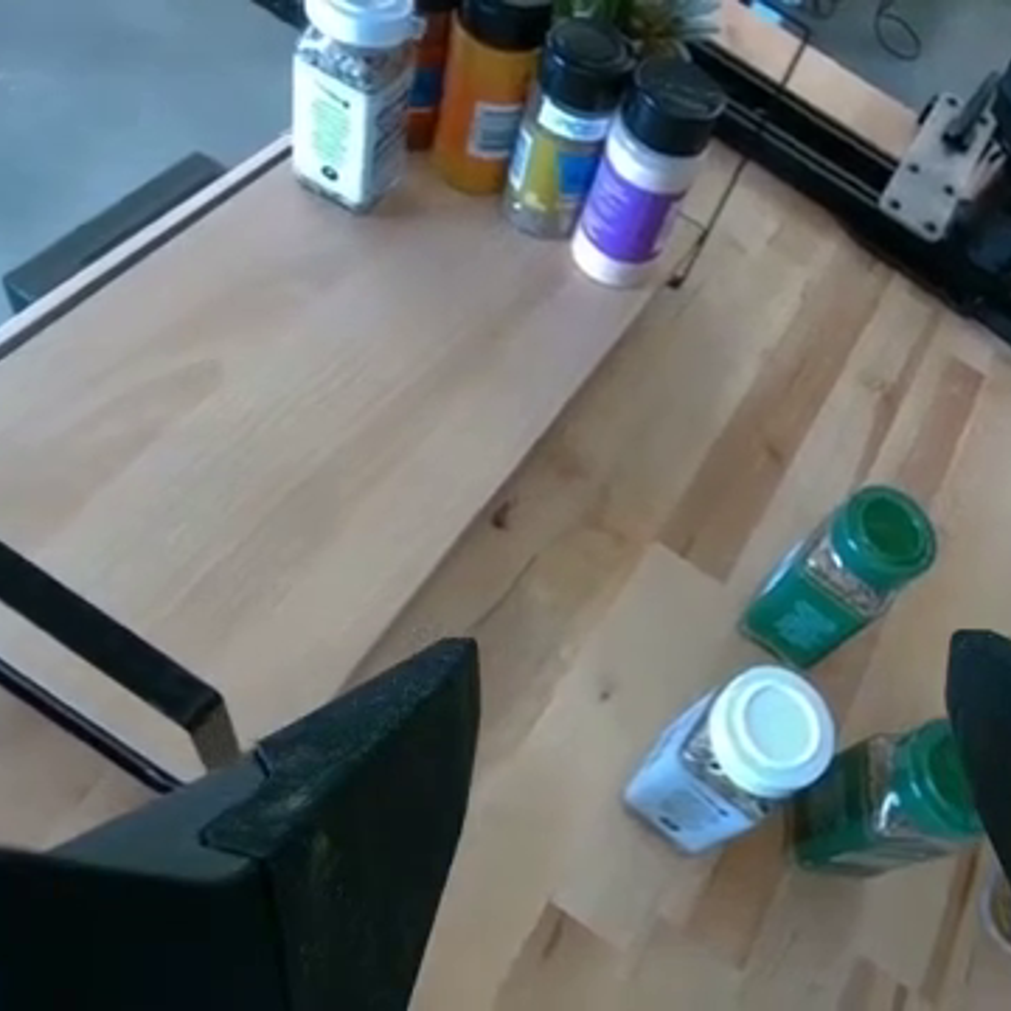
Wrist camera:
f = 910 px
Q1. If someone pokes the left side of the dark-lidded jar seen at (843, 574) from the camera's perspective, does it slide farther or closer with respect to the purple label seen at (624, 212)?
A1. Farther.

Q2. If you covered the half of the photo that doesn't show the dark-lidded jar seen at (843, 574), which half would stay visible, right or left?
A2. Right.

